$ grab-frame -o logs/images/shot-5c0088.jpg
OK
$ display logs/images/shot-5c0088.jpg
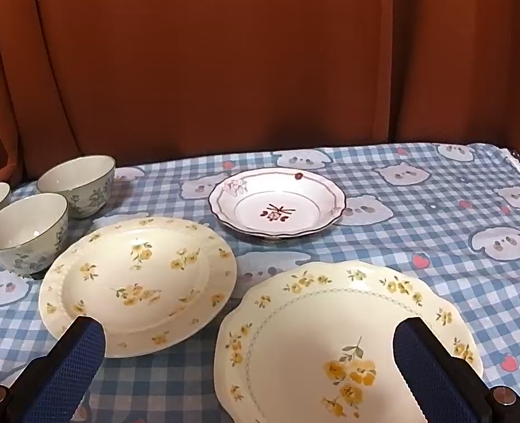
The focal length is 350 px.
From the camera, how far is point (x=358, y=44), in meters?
Relative to the camera, point (x=358, y=44) sits at a depth of 0.551 meters.
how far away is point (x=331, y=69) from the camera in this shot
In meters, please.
The estimated depth of point (x=331, y=69) from the camera is 0.578 meters.
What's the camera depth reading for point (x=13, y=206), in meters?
As far as I can tell, point (x=13, y=206) is 0.380 meters from the camera.
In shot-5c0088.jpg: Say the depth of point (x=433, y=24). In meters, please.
Along the camera's viewing axis, point (x=433, y=24) is 0.537 meters out.
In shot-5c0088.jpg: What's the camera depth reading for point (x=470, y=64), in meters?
The range from the camera to point (x=470, y=64) is 0.589 meters.
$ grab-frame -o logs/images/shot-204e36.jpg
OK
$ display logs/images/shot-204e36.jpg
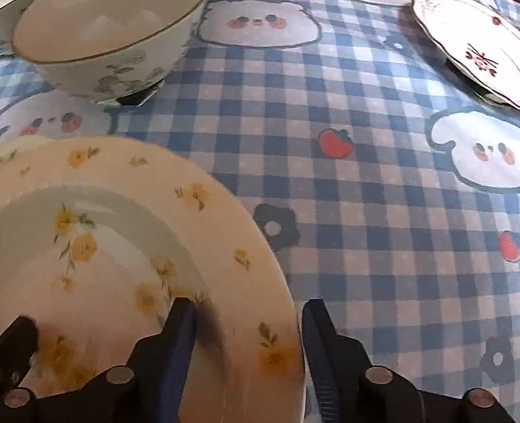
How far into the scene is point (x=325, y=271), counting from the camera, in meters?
In this image, the depth of point (x=325, y=271) is roughly 0.178 meters.
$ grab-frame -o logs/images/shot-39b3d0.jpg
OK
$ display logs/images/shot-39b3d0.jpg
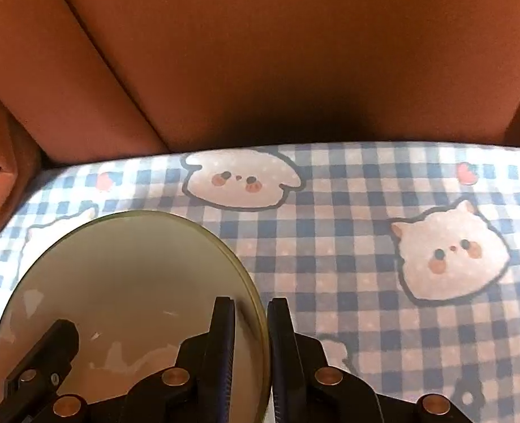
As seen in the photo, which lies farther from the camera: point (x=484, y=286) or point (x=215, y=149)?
Between point (x=484, y=286) and point (x=215, y=149), the one lying at greater depth is point (x=215, y=149).
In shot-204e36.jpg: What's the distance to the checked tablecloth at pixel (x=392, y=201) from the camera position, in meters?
The camera is separated from the checked tablecloth at pixel (x=392, y=201) by 0.199 meters.
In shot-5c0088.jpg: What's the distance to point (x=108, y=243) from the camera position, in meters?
In camera coordinates, point (x=108, y=243) has a depth of 0.377 meters.
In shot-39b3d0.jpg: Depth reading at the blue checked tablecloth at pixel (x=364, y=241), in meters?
The scene depth at the blue checked tablecloth at pixel (x=364, y=241) is 0.251 meters.
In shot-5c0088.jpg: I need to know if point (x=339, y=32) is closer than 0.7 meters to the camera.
Yes
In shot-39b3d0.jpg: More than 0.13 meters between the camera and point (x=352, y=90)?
Yes
